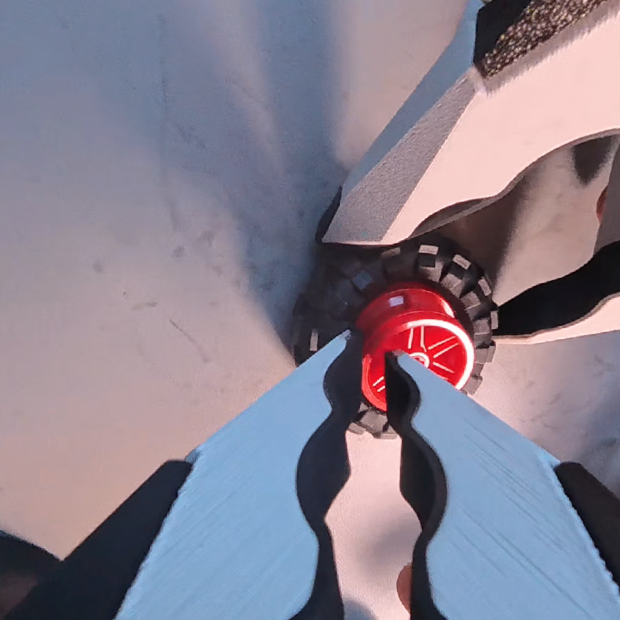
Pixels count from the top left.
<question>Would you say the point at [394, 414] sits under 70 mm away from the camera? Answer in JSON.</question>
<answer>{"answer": false}</answer>
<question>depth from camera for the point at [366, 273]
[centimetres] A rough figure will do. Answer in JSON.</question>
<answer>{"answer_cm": 15}</answer>
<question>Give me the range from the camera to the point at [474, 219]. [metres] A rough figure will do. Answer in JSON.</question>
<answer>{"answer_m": 0.17}</answer>
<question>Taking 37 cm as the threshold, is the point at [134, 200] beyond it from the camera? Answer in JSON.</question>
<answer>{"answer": false}</answer>
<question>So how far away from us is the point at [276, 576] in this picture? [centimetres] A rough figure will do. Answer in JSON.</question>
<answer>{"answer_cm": 7}</answer>
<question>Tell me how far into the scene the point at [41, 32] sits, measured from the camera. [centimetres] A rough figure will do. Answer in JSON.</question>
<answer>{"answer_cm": 14}</answer>
